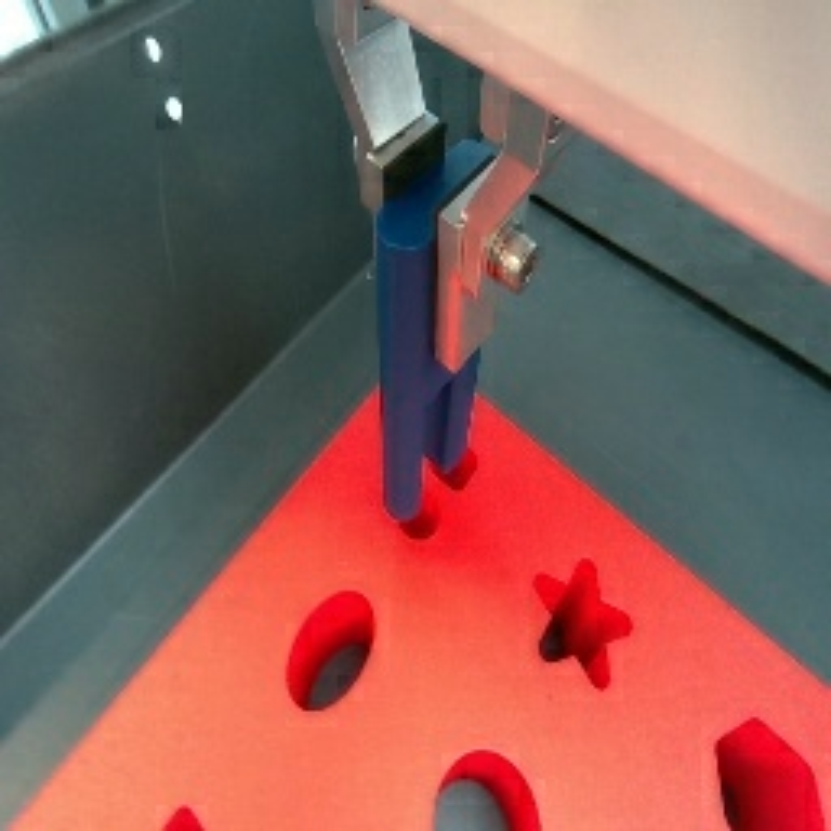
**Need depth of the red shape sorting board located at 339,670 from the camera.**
Approximately 0.221 m.

